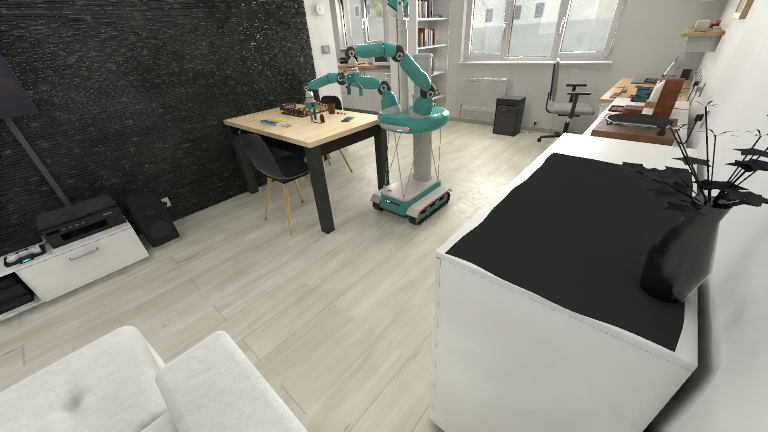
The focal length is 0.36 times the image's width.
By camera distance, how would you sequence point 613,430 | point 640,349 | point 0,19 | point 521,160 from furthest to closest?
1. point 521,160
2. point 0,19
3. point 613,430
4. point 640,349

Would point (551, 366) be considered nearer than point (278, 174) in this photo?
Yes

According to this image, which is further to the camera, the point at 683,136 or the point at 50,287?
the point at 50,287

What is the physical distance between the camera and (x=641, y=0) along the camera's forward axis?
309.9 centimetres

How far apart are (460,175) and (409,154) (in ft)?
2.929

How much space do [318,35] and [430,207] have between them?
235.3 cm

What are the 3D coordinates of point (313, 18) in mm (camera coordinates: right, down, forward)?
(-755, -2115, 3158)

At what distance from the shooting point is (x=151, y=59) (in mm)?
2275

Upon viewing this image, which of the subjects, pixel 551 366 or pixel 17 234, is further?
pixel 17 234

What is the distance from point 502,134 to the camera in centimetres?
427.1

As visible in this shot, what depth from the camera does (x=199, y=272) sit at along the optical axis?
2.083m

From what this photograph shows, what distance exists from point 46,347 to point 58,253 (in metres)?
0.588

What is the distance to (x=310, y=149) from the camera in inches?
79.43

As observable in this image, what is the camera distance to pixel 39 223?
189.4 cm

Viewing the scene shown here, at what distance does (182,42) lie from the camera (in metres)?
2.382

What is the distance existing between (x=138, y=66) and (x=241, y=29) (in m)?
0.908

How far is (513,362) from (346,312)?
112.9 centimetres

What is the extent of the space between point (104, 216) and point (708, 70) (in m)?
4.349

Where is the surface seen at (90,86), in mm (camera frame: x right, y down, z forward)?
(-2065, -911, 2076)

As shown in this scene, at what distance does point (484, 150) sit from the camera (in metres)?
3.788

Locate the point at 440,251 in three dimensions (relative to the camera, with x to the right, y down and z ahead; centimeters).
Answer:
(14.0, 8.8, 73.2)

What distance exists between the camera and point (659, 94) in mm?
2042

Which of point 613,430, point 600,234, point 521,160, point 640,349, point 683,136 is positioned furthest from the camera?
point 521,160
